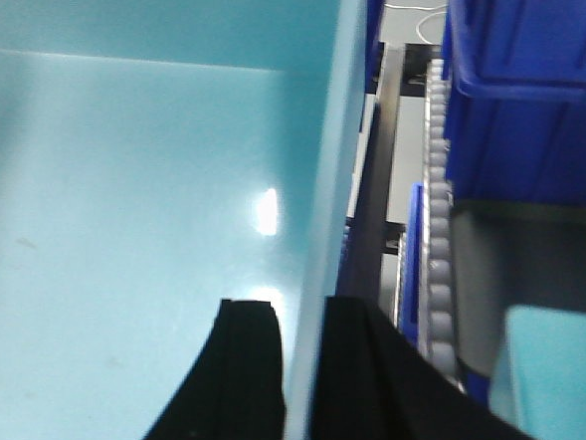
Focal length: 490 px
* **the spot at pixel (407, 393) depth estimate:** 7.9 centimetres
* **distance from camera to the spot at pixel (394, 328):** 10.1 centimetres
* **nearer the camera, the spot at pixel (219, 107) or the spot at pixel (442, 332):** the spot at pixel (219, 107)
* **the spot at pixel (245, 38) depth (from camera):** 23.7 centimetres
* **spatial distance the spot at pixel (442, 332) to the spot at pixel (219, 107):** 36.7 centimetres
